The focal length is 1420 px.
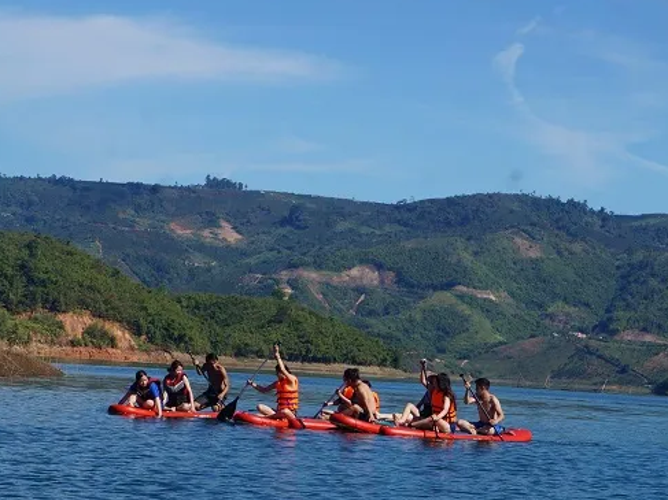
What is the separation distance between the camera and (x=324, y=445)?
40.7 meters

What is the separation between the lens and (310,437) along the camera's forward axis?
4329cm

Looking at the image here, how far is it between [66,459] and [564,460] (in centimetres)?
1706

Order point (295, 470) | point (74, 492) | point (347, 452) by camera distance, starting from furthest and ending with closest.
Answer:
point (347, 452) > point (295, 470) > point (74, 492)

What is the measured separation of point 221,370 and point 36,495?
2437 cm

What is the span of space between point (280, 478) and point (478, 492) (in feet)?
14.4

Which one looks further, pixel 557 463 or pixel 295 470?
pixel 557 463

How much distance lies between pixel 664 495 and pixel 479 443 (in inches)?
495

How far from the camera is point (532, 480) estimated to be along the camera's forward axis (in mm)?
35214

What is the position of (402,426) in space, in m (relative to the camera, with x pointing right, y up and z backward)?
(2.20, -5.68, -45.43)

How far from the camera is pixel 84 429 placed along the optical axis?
42.0 metres

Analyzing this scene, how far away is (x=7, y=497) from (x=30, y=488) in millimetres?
1660

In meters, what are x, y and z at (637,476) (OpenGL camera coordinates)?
(8.39, -6.27, -39.28)

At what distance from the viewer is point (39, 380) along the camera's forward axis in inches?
2905

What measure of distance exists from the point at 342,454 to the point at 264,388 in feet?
44.4

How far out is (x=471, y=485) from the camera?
32631 millimetres

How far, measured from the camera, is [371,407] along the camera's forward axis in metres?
45.7

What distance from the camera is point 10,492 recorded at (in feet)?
82.9

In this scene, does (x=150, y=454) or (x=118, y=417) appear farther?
(x=118, y=417)

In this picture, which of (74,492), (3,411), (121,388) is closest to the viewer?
(74,492)

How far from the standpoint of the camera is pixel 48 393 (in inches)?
2415

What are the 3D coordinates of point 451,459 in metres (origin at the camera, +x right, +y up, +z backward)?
(3.26, -5.81, -39.19)

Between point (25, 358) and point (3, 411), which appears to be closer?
point (3, 411)
